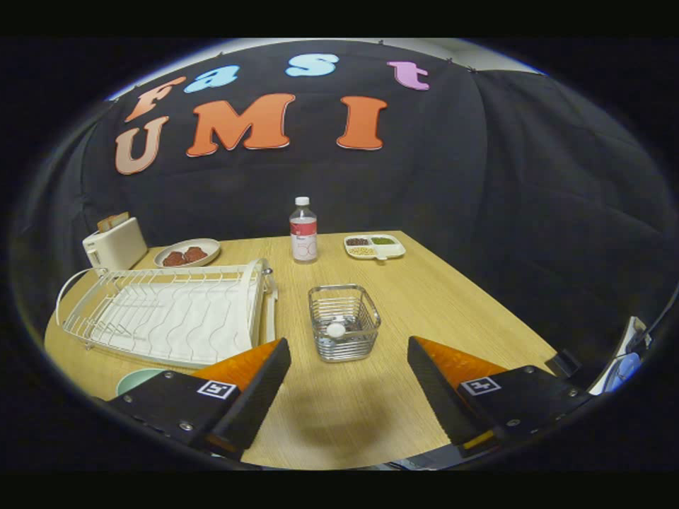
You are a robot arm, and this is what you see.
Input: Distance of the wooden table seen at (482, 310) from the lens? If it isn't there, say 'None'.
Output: 13.9 inches
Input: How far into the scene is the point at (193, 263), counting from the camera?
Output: 18.5 inches
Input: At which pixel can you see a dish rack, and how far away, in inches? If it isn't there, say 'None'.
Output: (165, 310), 12.8 inches
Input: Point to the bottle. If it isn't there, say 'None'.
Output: (303, 230)
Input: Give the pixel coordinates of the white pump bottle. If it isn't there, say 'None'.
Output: None
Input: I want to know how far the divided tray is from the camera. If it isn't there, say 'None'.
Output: 23.9 inches
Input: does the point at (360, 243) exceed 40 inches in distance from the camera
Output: nope
